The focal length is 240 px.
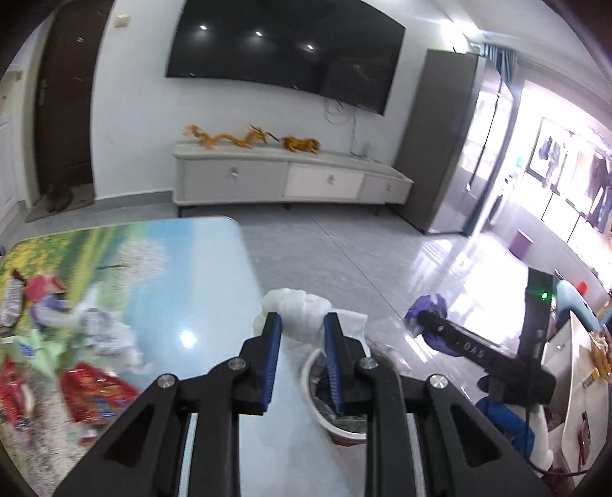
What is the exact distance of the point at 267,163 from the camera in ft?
3.977

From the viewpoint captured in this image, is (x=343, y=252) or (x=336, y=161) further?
(x=336, y=161)

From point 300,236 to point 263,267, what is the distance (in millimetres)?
375

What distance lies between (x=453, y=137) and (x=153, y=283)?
204.6cm

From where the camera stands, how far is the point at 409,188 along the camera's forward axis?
1840mm

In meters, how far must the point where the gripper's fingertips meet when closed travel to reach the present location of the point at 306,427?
0.139

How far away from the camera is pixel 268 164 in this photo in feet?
3.996

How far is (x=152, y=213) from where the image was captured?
3.948 ft

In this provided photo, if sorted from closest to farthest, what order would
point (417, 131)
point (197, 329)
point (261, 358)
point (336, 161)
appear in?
1. point (261, 358)
2. point (197, 329)
3. point (336, 161)
4. point (417, 131)

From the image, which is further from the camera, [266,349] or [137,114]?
[137,114]

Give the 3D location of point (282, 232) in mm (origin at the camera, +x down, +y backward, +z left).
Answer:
(-145, -1343, 117)

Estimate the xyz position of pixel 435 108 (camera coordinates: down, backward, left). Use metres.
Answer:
(-1.267, -1.448, -1.125)

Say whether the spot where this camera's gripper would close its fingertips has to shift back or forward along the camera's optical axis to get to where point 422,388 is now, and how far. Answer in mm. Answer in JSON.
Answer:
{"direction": "back", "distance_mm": 66}

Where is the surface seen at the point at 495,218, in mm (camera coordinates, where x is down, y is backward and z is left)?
(-619, -2704, -2997)

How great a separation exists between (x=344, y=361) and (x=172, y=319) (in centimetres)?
24.1

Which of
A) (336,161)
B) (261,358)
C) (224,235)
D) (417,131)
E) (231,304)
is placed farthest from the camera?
(417,131)

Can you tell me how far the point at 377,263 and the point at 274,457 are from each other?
1.255 meters

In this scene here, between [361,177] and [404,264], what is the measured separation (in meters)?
0.668

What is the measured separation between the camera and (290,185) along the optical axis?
1376 mm

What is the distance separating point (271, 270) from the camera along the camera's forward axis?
106.3 cm

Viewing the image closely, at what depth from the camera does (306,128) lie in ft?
4.747

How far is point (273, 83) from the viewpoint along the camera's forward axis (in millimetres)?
1112

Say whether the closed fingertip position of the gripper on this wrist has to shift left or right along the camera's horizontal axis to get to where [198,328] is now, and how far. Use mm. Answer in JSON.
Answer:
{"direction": "left", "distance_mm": 121}

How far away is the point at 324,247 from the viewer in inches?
51.62

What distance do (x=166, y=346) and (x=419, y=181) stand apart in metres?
2.091

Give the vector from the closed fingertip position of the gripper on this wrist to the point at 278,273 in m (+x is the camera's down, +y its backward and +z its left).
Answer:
(0.034, -0.928, 0.110)
